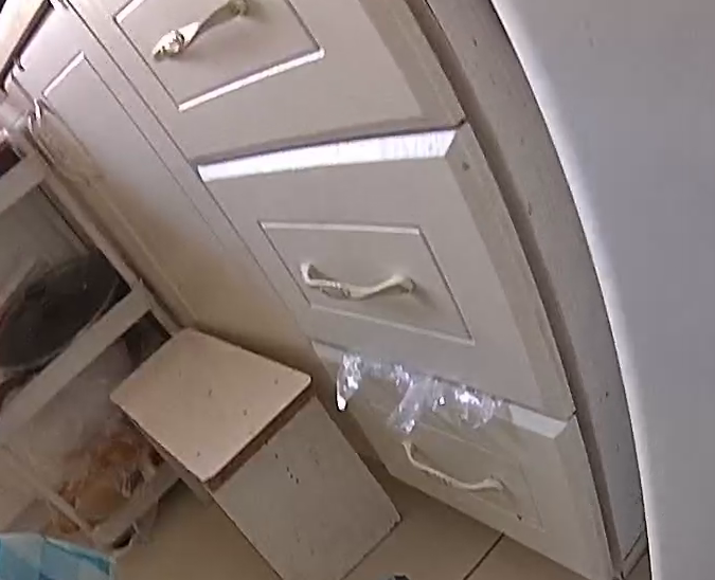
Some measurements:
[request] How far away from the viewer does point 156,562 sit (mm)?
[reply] 947 mm
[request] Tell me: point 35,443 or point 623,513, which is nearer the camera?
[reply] point 623,513
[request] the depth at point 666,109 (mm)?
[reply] 100 mm
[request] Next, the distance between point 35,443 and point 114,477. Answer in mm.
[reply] 146 mm
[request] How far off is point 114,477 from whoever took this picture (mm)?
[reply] 991 mm
